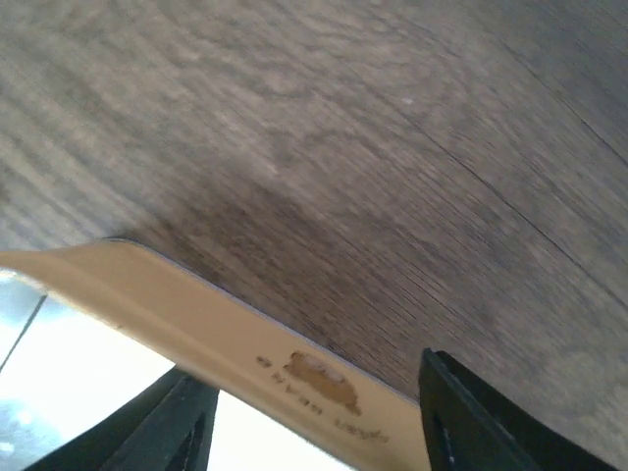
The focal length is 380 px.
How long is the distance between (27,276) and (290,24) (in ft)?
0.352

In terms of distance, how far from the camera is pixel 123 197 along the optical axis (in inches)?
5.08

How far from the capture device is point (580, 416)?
0.144m

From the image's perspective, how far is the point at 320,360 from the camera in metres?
0.113

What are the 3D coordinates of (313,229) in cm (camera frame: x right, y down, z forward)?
(0.0, -0.2, 13.3)

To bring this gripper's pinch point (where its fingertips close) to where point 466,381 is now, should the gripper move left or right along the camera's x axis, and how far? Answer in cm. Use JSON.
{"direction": "right", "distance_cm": 2.9}

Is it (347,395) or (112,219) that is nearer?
(347,395)

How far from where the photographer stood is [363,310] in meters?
0.136

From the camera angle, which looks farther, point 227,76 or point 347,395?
point 227,76

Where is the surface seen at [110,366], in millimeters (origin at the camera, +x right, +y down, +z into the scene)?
(-70, 45, 131)

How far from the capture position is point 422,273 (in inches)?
5.38

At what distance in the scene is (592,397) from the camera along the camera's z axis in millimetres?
144

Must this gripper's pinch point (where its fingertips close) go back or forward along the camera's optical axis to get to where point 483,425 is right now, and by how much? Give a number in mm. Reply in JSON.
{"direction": "back", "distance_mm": 30}

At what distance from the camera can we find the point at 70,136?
0.127m

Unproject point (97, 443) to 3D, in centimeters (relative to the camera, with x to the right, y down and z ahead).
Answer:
(-3.1, 3.0, 5.5)

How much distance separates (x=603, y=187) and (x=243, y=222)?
131 mm

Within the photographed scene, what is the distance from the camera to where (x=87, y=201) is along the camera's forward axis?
129 mm

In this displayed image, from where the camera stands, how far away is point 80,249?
10.3cm

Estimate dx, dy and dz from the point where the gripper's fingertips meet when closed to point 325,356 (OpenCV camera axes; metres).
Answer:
(0.003, 0.004, 0.027)

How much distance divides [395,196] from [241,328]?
6.9cm

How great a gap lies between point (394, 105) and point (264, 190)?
54mm

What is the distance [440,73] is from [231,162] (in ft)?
0.258

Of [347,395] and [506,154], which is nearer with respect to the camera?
[347,395]

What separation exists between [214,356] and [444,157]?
0.330 ft

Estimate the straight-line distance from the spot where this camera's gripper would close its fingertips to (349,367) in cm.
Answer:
4.3
